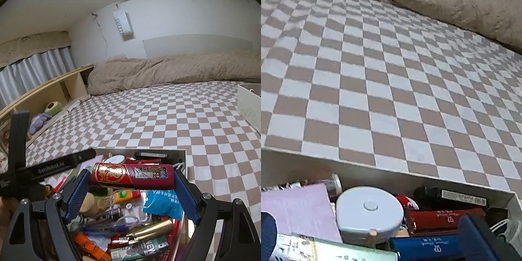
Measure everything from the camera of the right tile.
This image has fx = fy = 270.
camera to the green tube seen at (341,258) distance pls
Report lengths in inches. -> 5.7
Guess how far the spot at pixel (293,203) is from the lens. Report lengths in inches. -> 6.6
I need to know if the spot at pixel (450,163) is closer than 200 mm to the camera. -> no
